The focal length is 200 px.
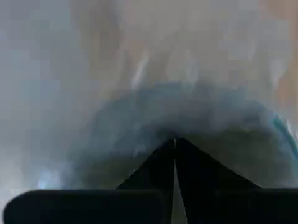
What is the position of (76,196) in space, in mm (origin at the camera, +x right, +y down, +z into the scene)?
(-12, 14, 35)

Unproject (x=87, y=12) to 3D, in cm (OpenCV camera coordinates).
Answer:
(-2.6, -4.2, 8.7)

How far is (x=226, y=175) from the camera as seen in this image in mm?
64

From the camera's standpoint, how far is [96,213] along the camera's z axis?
3.5cm

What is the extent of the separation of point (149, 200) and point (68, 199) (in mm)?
14

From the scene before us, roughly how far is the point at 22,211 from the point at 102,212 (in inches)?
0.54

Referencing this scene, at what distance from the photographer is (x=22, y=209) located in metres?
0.035

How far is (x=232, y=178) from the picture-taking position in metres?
0.062

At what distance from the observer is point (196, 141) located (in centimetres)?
12.2

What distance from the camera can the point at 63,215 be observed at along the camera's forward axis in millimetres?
35

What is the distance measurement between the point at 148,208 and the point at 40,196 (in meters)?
0.018

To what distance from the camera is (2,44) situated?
0.294ft

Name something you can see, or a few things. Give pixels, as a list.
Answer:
- rounded blue-rimmed mug [209, 137]

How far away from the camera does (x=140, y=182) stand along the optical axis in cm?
6.1
